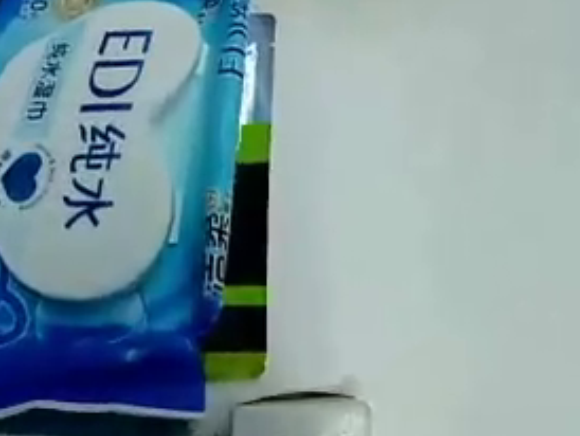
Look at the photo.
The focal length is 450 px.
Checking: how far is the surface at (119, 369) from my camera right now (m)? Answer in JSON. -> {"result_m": 0.102}
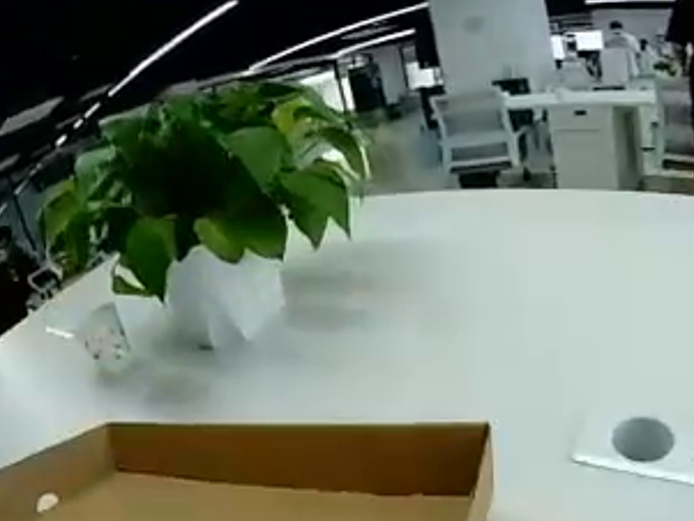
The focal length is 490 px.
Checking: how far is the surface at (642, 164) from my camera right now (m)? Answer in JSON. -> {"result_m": 2.672}
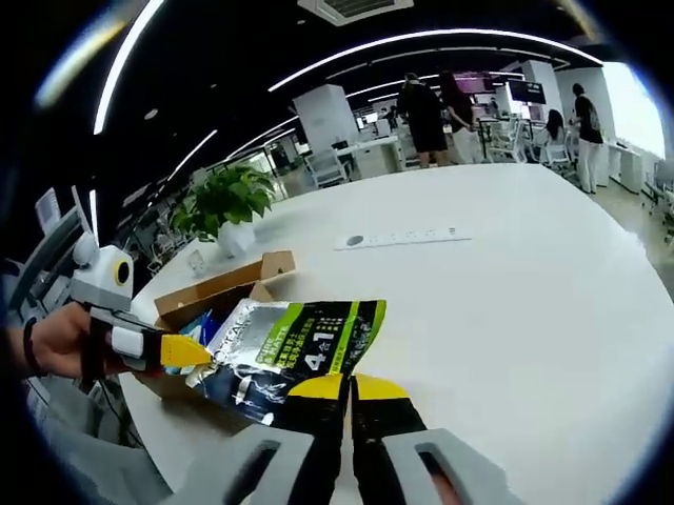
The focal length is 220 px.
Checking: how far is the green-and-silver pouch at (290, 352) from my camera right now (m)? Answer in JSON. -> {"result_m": 0.154}
